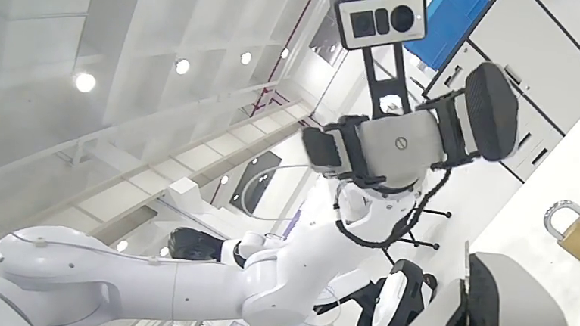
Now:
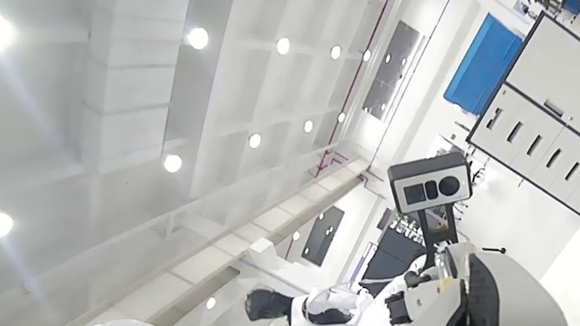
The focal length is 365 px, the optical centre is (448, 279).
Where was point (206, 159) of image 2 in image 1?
[124, 81]
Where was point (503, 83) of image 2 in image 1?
[466, 40]
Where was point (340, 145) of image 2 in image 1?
[281, 84]
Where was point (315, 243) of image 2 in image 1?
[246, 189]
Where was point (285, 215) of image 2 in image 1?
[213, 155]
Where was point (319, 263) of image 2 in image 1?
[249, 212]
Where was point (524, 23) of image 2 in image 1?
out of view
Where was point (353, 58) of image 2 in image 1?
out of view
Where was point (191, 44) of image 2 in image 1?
out of view
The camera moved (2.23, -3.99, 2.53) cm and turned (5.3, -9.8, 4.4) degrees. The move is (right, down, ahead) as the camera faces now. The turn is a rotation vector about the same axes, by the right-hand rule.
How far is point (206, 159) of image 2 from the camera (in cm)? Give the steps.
In image 1: (124, 81)
Lens distortion: too large to triangulate
Estimated depth ~ 400.2 cm
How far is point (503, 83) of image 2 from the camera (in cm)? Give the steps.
In image 1: (466, 40)
Lens distortion: small
Corrected for the turn = (466, 40) rotated by (-5.3, 9.8, -4.4) degrees = (510, 79)
Parallax in x = 510 - 503 = 7 px, too small to triangulate
Estimated depth ~ 198.4 cm
